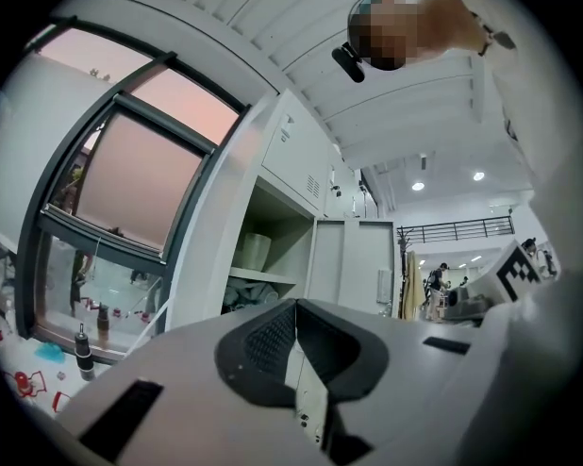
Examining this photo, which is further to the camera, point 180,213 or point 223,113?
point 223,113

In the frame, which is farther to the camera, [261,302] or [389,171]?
[389,171]

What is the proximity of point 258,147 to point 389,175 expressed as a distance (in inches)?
233.64

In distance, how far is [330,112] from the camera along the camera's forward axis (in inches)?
51.41

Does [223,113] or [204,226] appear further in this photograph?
[223,113]

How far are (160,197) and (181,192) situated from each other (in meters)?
0.142

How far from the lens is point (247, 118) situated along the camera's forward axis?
34.37 inches

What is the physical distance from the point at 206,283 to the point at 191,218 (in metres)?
0.672

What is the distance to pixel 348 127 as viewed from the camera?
144.5 centimetres

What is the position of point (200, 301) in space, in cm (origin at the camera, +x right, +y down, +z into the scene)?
(-16.8, 12.8, 22.4)

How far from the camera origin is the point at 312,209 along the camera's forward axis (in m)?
0.459

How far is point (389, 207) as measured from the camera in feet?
19.692

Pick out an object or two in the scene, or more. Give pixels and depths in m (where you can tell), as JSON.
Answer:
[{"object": "pale green cup", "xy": [256, 251], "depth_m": 0.387}, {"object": "open locker", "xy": [286, 231], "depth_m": 0.573}, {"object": "crumpled cloth", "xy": [244, 292], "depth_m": 0.483}, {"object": "dark-framed window", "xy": [127, 178]}]

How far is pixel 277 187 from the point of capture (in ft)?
1.155

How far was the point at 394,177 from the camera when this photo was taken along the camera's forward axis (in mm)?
4505

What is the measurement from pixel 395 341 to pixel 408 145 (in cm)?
199.1

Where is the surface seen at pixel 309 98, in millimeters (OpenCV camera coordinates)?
(201, -1456, 1183)

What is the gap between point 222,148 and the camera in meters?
0.881
